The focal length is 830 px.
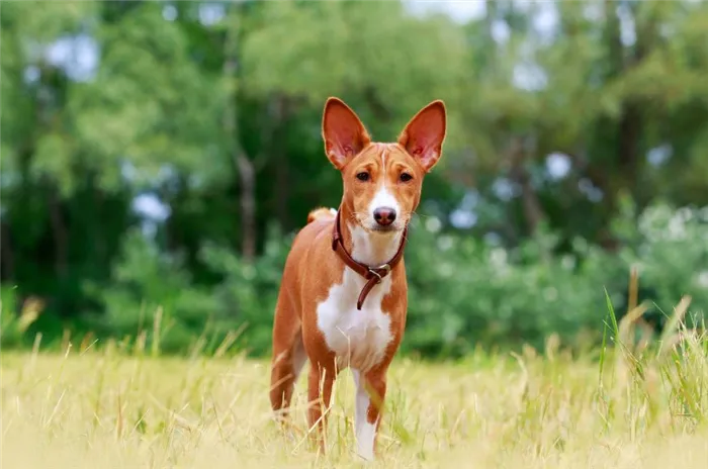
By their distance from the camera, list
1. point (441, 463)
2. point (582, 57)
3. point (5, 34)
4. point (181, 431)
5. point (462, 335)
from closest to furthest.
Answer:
point (441, 463) → point (181, 431) → point (462, 335) → point (5, 34) → point (582, 57)

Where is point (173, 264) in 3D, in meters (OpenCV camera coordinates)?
(-3.39, 0.56, 15.59)

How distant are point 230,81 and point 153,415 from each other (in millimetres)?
12804

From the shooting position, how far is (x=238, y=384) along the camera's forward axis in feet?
16.4

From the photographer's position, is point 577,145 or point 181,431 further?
point 577,145

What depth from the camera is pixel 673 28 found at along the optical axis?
18000 millimetres

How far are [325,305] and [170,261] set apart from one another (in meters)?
12.0

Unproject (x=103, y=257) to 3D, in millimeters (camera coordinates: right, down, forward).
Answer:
(-5482, 498, 18172)

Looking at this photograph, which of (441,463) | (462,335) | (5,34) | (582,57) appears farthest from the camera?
(582,57)

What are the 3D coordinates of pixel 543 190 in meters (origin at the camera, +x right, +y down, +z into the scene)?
(4.70, -1.09, 20.58)

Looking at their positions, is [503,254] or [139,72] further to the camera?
[139,72]

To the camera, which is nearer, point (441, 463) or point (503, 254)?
point (441, 463)

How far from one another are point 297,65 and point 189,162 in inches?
104

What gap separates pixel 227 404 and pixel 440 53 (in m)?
12.4

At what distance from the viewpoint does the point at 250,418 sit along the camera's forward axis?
12.3 ft

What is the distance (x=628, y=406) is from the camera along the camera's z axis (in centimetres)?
361

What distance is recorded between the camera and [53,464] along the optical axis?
2697mm

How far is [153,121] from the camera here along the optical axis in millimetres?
14930

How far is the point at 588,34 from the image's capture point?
61.4ft

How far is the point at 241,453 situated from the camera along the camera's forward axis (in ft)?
9.77

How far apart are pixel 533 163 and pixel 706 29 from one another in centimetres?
479

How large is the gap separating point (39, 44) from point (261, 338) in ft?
24.2

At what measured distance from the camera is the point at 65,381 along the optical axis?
4.31 metres
